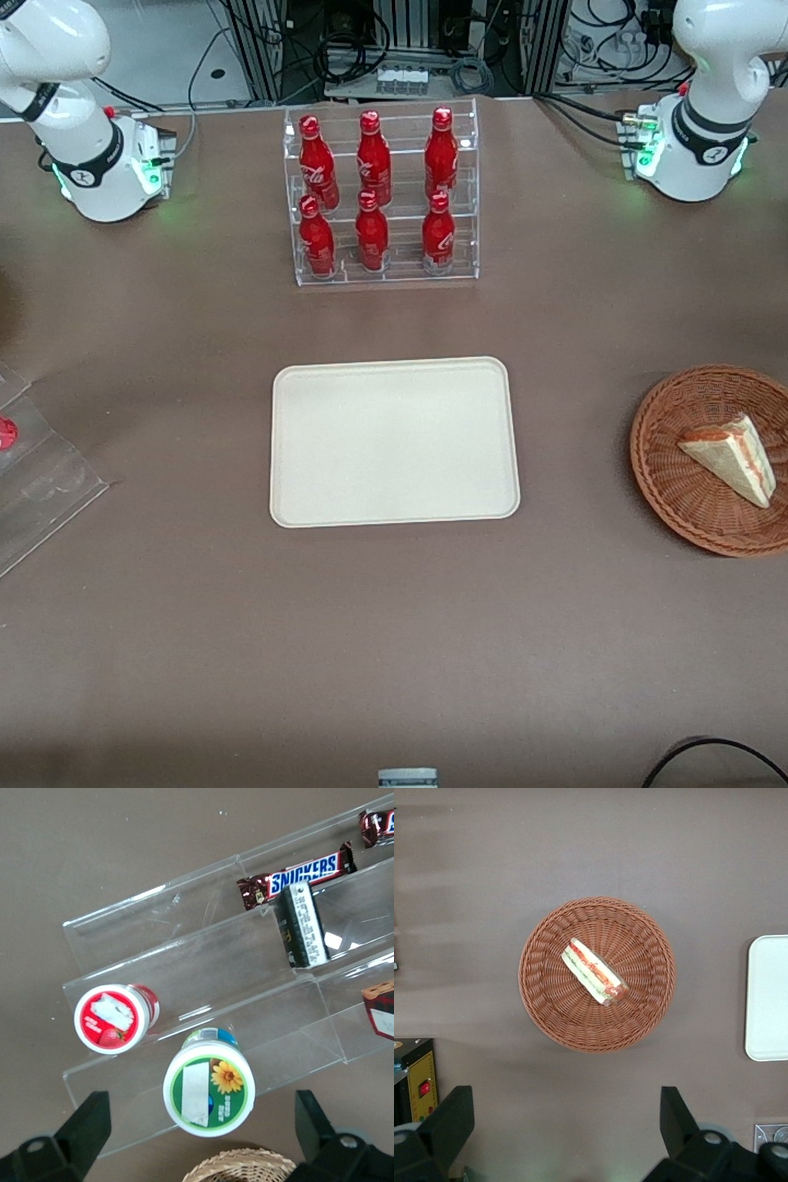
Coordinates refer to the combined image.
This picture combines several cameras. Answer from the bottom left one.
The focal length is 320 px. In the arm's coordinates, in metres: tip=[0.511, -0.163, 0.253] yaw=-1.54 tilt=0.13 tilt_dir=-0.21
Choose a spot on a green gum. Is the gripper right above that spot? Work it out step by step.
Green gum: pixel (208, 1087)
Where the gripper would land: (205, 1077)
Error right in the picture ≈ 0.001 m
Error up in the picture ≈ -0.006 m
Picture right, in the arm's axes = (cos(yaw), sin(yaw)) = (cos(-1.54), sin(-1.54)) = (0.031, -1.000)
Picture up, in the arm's axes = (-sin(yaw), cos(yaw)) = (1.000, 0.031)
Move = error right * picture right + error up * picture up = 0.001 * (0.031, -1.000) + (-0.006) * (1.000, 0.031) = (-0.006, -0.001) m
Target = tip + move = (0.511, -0.163) + (-0.006, -0.001) = (0.505, -0.164) m
Length of the move = sqrt((-0.006)^2 + (-0.001)^2) = 0.006 m
Lined up (within 0.02 m)? 0.006 < 0.02, so yes
